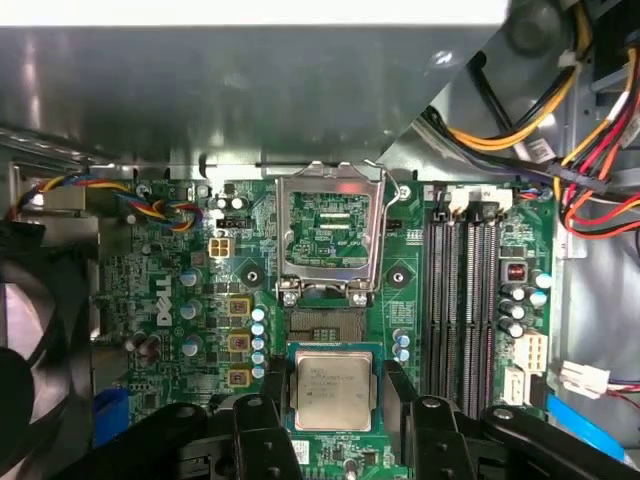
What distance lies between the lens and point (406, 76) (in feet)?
0.27

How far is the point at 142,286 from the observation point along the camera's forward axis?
20.6cm

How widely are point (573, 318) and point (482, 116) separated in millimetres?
123

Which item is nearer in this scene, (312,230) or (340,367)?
(340,367)

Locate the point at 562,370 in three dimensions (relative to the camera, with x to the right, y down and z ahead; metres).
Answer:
(0.132, 0.066, 0.212)

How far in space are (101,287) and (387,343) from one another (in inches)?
6.00

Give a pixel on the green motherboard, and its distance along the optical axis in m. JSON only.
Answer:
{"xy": [181, 301], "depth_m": 0.206}

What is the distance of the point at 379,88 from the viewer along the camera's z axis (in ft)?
0.29

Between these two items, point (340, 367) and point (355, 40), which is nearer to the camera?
point (355, 40)

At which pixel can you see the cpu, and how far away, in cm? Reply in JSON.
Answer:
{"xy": [332, 393], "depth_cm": 15.3}

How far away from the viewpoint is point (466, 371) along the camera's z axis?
203 mm

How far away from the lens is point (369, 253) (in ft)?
0.62

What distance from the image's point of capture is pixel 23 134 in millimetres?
137

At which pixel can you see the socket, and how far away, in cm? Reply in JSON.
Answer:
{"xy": [320, 322], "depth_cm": 20.3}

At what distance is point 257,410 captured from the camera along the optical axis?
0.343 feet

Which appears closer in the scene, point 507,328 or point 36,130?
point 36,130

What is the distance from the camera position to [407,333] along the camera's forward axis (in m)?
0.21

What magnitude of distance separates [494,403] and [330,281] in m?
0.11

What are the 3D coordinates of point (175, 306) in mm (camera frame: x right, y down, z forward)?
(-74, 31, 206)

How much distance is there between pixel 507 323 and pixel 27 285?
0.21 meters
